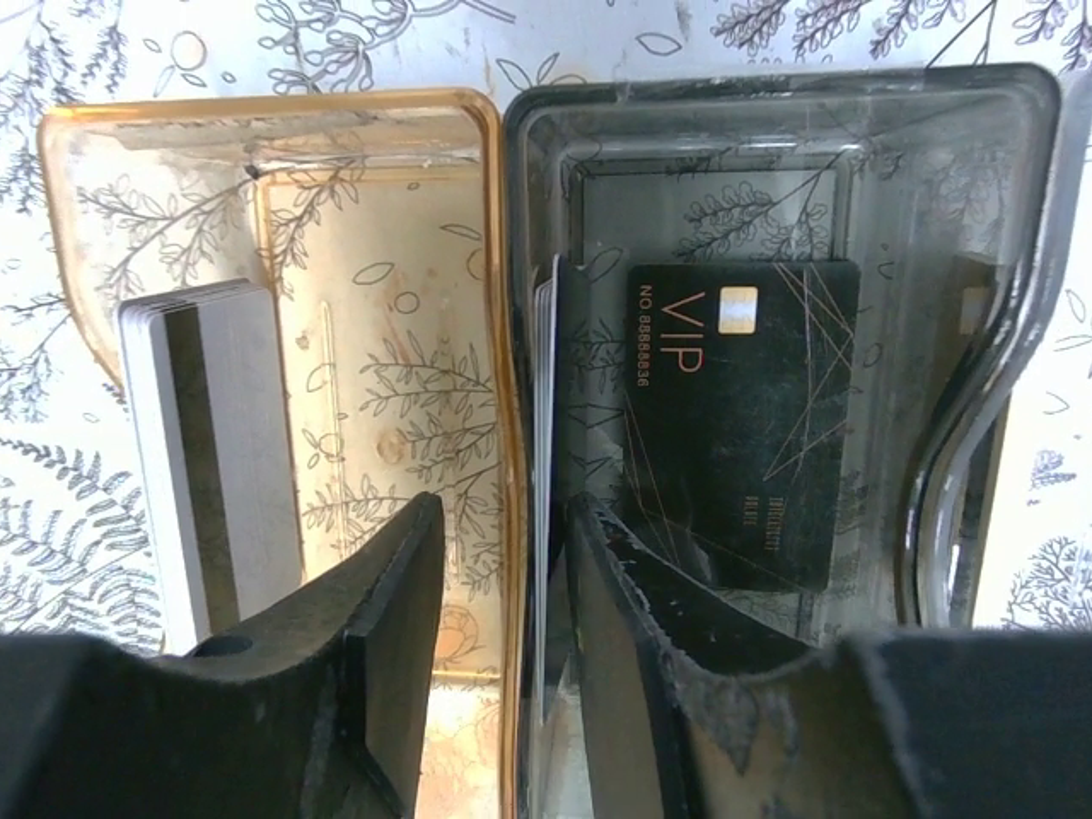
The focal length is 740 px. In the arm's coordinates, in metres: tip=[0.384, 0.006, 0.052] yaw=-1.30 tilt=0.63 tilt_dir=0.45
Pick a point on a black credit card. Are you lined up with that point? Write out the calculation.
Black credit card: pixel (737, 328)
Going straight down, the gripper lands at: (528, 442)
Gap right in the image ≈ 0.051 m
Gap up in the image ≈ 0.030 m
Image right, in the arm's axes = (cos(yaw), sin(yaw)) = (cos(-1.30), sin(-1.30)) = (0.267, -0.964)
Image up, in the arm's axes = (-sin(yaw), cos(yaw)) = (0.964, 0.267)
Move = gap right × image right + gap up × image up = 0.051 × (0.267, -0.964) + 0.030 × (0.964, 0.267) = (0.043, -0.041) m
Target = tip + move = (0.384, 0.006) + (0.043, -0.041) = (0.427, -0.035) m
Distance to move = √(0.043² + (-0.041)²) = 0.059 m
Lined up (within 0.02 m)? 0.059 ≥ 0.02, so no
